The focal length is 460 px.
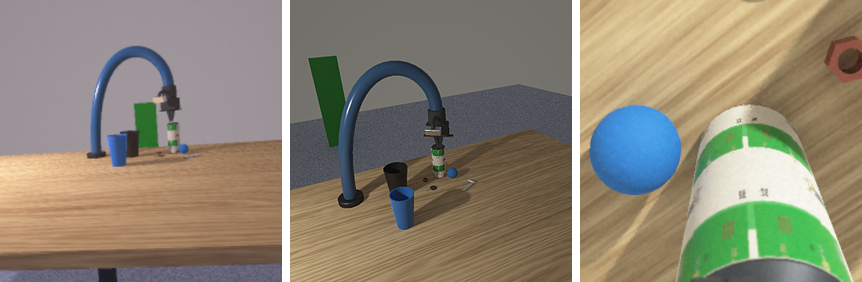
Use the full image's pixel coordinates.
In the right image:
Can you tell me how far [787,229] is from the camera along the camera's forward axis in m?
0.13

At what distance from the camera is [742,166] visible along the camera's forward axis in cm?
16.4

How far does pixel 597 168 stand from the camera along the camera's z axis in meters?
0.21

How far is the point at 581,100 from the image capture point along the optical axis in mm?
235

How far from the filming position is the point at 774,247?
0.12 m

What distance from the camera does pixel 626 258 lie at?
10.67 inches

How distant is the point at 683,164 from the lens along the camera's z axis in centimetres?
24.7

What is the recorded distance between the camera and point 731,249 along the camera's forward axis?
120 mm

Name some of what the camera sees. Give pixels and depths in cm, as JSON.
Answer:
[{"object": "nut", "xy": [860, 64], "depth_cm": 21.9}, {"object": "ball", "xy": [635, 149], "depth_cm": 20.0}, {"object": "can", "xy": [773, 241], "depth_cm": 12.0}]
